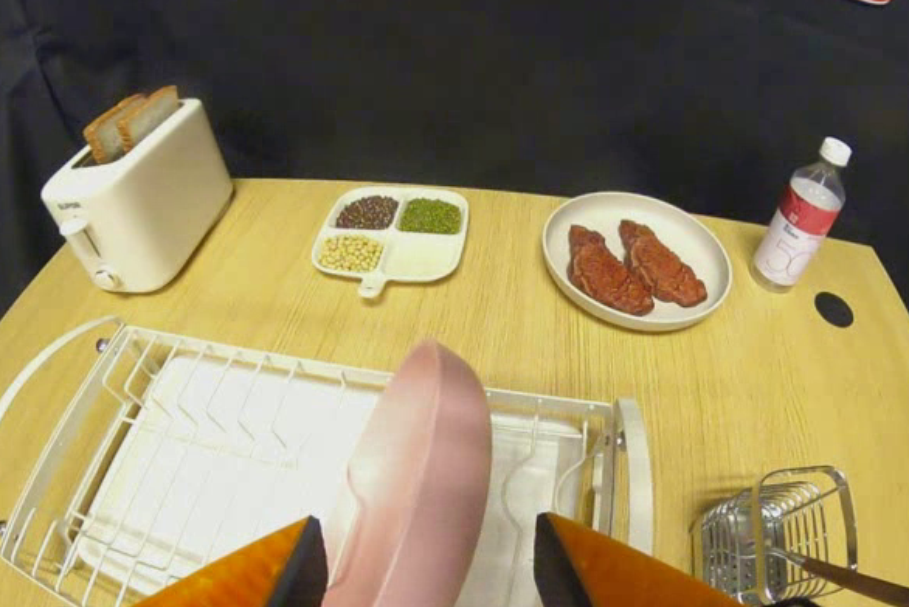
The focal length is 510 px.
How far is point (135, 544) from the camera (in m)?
0.292
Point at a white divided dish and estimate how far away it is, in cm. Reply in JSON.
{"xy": [393, 235], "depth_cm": 50.2}
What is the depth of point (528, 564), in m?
0.280
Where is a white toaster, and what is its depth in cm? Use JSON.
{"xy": [140, 196], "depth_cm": 40.4}
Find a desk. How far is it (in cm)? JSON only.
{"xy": [754, 405], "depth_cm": 35.7}
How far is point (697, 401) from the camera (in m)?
0.365
